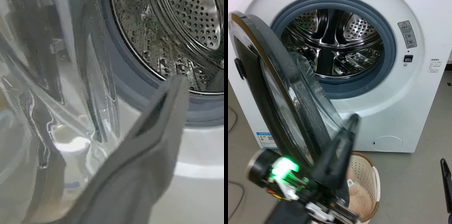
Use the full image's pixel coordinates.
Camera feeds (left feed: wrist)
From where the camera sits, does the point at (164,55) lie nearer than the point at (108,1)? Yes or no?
no

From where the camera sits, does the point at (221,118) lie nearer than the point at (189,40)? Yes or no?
yes

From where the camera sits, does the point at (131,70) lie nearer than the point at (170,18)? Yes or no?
yes

